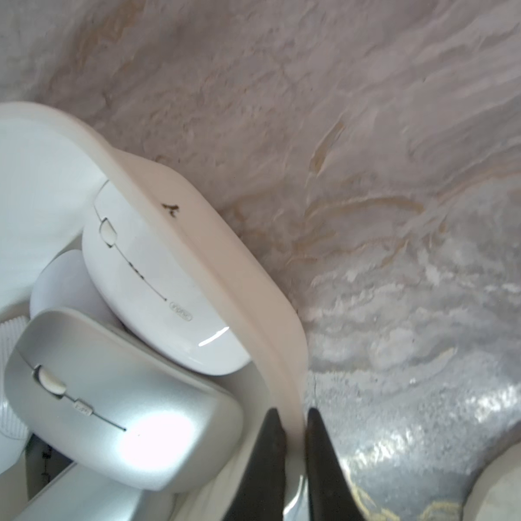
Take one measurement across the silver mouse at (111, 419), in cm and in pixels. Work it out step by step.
Real span: about 5.4 cm
Edges: (85, 466), (150, 352)
Span in the image = sqrt((150 - 85)^2 + (466 - 352)^2) = 131 px
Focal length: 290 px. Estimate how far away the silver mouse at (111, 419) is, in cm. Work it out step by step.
Depth = focal length * real span / span in the image = 290 * 5.4 / 131 = 12.0 cm
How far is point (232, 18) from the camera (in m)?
0.136
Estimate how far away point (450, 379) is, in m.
0.135
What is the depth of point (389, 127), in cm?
12.6
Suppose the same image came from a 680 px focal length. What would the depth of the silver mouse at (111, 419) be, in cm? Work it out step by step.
Depth = focal length * real span / span in the image = 680 * 5.4 / 131 = 28.0 cm
